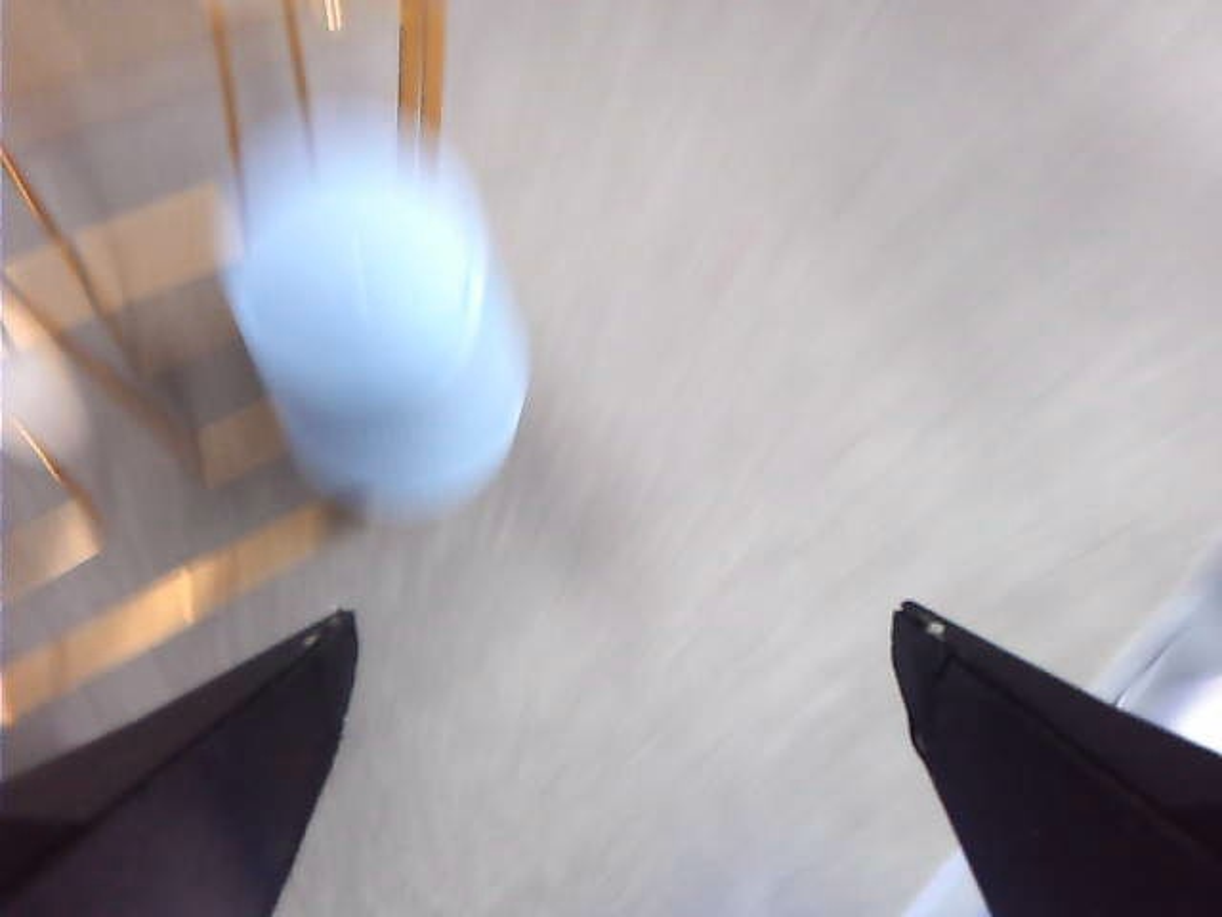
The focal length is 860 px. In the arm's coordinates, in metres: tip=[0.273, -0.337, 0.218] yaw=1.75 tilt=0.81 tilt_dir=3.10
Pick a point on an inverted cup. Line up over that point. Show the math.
Inverted cup: at (380, 325)
Where the gripper would land: (499, 765)
Error right in the image ≈ -0.046 m
Error up in the image ≈ 0.076 m
Image right, in the arm's axes = (cos(yaw), sin(yaw)) = (cos(1.75), sin(1.75)) = (-0.178, 0.984)
Image up, in the arm's axes = (-sin(yaw), cos(yaw)) = (-0.984, -0.178)
Move = error right × image right + error up × image up = -0.046 × (-0.178, 0.984) + 0.076 × (-0.984, -0.178) = (-0.067, -0.059) m
Goal = tip + move = (0.273, -0.337) + (-0.067, -0.059) = (0.206, -0.396) m
Distance to move = √((-0.067)² + (-0.059)²) = 0.089 m
Lined up before the move (within 0.02 m)? 0.089 ≥ 0.02, so no
